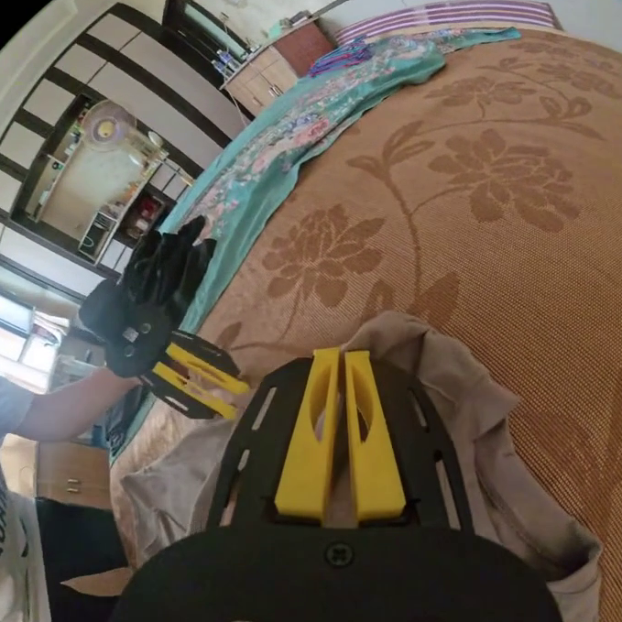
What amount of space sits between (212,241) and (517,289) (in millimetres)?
753

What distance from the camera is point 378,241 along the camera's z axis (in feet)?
1.219

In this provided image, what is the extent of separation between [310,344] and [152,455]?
0.517m

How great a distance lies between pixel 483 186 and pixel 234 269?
0.531m

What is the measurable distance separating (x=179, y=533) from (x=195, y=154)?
15.933 ft

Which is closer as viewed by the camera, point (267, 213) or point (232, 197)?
point (267, 213)

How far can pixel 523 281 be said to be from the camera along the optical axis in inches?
8.62

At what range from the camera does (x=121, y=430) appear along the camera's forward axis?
0.643 m

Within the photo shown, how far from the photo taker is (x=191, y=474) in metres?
0.392

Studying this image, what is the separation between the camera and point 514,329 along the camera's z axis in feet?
0.674

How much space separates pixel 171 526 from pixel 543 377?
68.1cm

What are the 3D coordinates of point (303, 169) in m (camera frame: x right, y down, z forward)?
(-0.025, -0.371, 0.633)

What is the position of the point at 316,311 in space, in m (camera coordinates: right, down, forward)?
(0.008, -0.001, 0.384)

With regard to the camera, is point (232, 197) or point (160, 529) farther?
point (232, 197)

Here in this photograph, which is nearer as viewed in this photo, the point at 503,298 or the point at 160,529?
the point at 503,298

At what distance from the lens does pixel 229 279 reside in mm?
605

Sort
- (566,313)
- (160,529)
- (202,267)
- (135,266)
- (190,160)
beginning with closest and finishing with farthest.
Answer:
1. (566,313)
2. (160,529)
3. (202,267)
4. (135,266)
5. (190,160)

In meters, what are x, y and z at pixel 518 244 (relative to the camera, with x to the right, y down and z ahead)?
(0.235, -0.090, 0.238)

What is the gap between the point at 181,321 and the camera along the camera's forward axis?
0.680 meters

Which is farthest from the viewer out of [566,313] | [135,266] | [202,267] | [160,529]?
[135,266]

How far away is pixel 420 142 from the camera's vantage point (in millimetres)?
423

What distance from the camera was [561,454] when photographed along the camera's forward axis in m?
0.127

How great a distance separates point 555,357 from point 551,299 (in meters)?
0.063
